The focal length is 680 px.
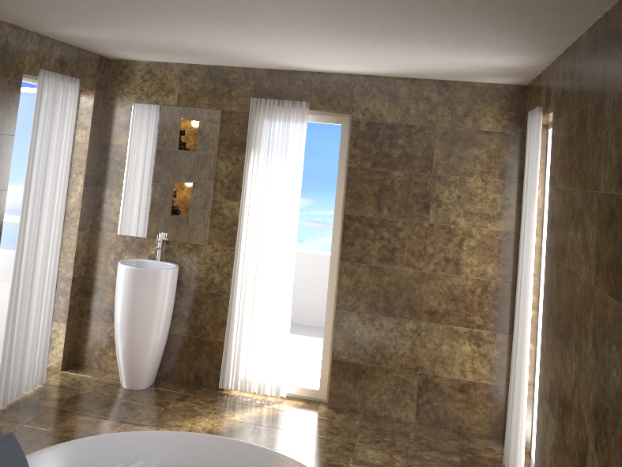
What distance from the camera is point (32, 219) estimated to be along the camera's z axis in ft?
15.4

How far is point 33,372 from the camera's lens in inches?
200

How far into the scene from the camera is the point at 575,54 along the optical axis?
10.6 ft

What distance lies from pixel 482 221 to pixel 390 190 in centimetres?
69

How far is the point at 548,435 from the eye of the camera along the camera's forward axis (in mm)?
3617

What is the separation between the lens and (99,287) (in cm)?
569

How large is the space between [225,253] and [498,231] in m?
2.06

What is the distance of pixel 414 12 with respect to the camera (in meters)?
2.92

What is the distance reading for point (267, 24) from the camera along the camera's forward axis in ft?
11.5

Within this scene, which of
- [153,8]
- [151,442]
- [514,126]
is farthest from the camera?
[514,126]

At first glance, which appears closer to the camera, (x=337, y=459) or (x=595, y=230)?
(x=595, y=230)

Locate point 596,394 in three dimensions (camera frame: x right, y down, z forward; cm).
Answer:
(103, 56, 269)

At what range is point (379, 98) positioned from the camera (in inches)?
203

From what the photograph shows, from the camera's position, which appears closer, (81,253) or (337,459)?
(337,459)

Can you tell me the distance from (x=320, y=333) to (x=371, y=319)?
2498 millimetres

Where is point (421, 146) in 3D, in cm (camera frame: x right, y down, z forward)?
(83, -65, 514)

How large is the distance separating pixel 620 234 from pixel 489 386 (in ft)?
9.92

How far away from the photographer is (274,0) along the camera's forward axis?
2.91 m

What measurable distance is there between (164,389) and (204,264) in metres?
0.95

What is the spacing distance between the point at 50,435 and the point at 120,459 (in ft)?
1.53

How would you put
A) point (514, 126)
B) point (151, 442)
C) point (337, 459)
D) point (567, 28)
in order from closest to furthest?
point (567, 28) < point (151, 442) < point (337, 459) < point (514, 126)

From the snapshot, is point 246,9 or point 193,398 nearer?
point 246,9

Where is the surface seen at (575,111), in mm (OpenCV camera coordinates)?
(1240, -568, 3200)
